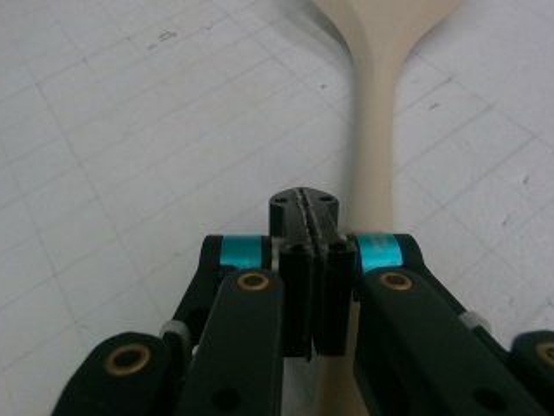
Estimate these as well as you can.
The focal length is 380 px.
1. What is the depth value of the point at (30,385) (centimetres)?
10.7 cm
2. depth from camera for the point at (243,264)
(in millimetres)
75 mm
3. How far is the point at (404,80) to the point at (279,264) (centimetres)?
11.7 cm
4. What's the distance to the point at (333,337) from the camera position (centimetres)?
7.6 cm
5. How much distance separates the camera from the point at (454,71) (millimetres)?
158 mm
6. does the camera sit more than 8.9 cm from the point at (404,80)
yep
